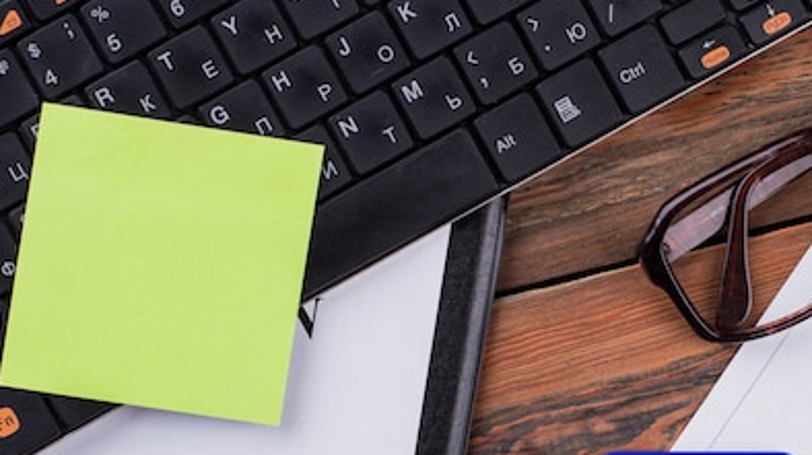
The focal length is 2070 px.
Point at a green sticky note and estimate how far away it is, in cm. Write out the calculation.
Position in the image: (161, 266)
Edge pixels: (1, 381), (318, 147)
Apparent size = √((318 - 1)² + (381 - 147)²) = 394 px
Physical size ≈ 10.3 cm
Distance from the camera = focal length × physical size / apparent size = 2070 × 10.3 / 394 = 54.1 cm
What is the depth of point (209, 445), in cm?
54.7
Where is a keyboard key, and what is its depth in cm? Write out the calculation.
Position in the image: (396, 208)
Edge pixels: (303, 281), (481, 153)
Apparent size = √((481 - 303)² + (281 - 153)²) = 219 px
Physical size ≈ 5.7 cm
Distance from the camera = focal length × physical size / apparent size = 2070 × 5.7 / 219 = 53.9 cm
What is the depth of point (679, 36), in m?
0.542
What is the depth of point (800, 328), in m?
0.566
